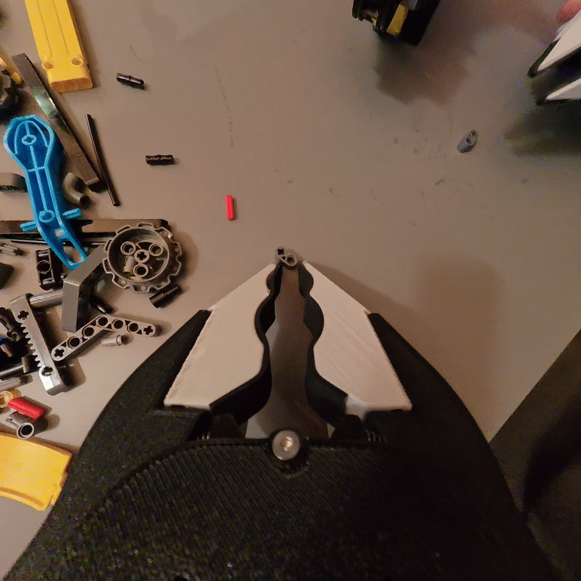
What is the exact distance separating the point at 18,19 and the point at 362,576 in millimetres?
325

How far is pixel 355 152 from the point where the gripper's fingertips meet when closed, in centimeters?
10.2

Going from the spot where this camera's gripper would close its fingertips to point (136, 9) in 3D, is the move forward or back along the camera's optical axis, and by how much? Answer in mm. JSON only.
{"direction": "forward", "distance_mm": 25}

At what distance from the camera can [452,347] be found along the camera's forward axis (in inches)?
6.28

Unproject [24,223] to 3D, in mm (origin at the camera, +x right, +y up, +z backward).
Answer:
(-139, 35, -127)

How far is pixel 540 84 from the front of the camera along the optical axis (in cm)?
21.2

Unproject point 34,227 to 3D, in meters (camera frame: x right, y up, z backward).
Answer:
(-0.135, 0.033, -0.128)

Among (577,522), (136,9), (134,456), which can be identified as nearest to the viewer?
(134,456)

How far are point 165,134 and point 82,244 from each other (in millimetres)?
88

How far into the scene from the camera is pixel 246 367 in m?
0.073

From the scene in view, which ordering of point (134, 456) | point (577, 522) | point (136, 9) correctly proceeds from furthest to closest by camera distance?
1. point (136, 9)
2. point (577, 522)
3. point (134, 456)

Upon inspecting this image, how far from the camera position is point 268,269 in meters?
0.124

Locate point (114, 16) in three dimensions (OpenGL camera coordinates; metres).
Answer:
(-0.126, 0.196, -0.175)

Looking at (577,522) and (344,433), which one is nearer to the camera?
(344,433)

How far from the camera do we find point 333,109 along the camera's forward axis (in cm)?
18.3

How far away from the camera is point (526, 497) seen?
15.4 cm

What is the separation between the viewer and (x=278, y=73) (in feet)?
0.601

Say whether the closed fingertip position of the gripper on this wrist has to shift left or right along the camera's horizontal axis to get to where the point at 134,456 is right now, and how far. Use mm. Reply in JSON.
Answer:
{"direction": "left", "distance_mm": 34}

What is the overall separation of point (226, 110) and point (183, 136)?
36 millimetres

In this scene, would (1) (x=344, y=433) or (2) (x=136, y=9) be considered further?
(2) (x=136, y=9)

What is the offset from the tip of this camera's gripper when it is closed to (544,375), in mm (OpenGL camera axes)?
(173, -72, -13)

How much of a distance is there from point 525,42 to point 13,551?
1.635ft

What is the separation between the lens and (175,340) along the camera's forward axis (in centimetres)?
8.3

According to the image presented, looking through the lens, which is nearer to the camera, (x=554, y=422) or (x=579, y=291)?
(x=554, y=422)

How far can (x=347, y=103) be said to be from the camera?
186 mm

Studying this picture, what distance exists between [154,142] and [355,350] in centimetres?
18.0

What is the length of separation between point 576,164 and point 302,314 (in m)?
0.262
